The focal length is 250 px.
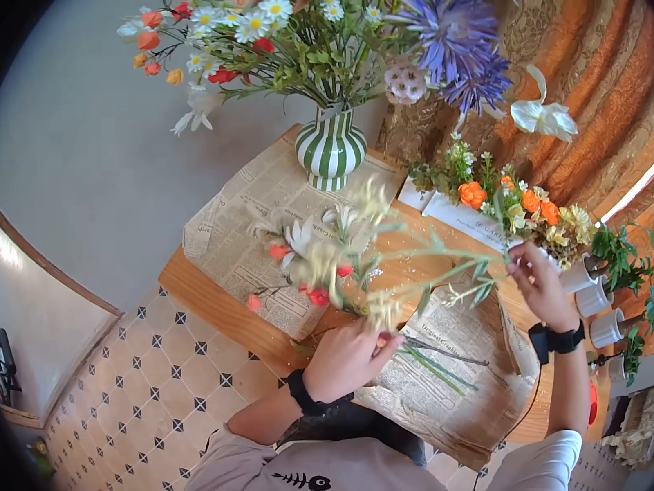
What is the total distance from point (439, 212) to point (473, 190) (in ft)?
0.348

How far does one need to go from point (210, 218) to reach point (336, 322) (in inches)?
13.32

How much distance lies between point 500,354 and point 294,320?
16.93 inches

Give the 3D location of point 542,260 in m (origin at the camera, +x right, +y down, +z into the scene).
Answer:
(0.300, 0.021, 0.254)

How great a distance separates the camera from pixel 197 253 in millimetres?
472

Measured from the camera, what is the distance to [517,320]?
0.459 metres

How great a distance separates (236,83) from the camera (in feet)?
0.997

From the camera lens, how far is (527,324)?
0.449 metres

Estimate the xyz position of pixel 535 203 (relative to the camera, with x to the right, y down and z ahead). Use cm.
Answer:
(44.9, -9.4, 39.8)

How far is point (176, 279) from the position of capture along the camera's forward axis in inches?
17.42

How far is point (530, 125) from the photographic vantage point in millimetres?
191

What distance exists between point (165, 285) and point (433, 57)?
0.569 metres

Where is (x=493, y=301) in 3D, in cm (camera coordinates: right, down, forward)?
(34.5, 11.9, 43.1)

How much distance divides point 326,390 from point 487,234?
50.0 cm

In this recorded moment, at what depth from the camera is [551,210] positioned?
38.9 centimetres

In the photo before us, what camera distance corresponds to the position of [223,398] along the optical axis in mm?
978

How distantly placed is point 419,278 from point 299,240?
251mm

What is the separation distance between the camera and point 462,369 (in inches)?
15.26
